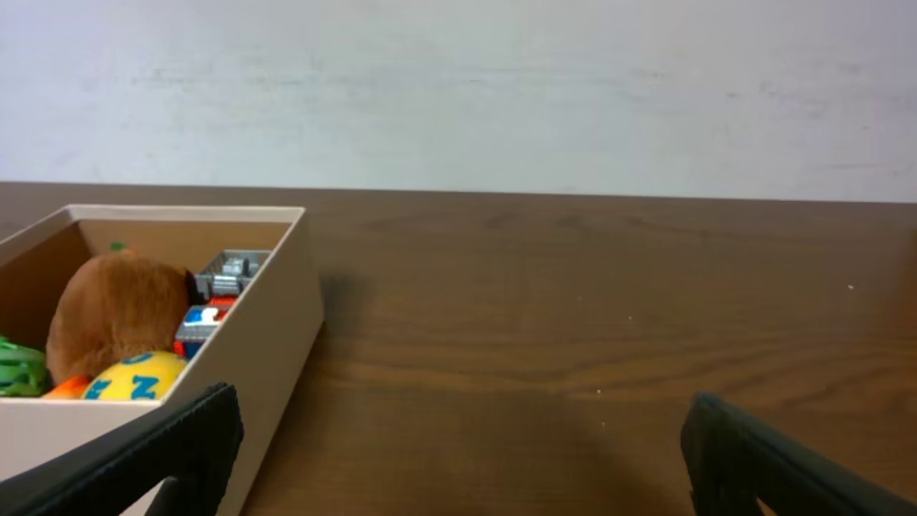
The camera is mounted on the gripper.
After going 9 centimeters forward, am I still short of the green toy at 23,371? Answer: yep
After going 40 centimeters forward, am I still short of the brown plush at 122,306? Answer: nope
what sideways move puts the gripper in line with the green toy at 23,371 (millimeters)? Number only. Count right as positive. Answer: -240
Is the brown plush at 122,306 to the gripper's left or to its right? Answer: left
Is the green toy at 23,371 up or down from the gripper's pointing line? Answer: down
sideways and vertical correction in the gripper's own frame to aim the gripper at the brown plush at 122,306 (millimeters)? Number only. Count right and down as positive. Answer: (-199, 70)
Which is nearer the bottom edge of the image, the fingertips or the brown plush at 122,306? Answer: the fingertips
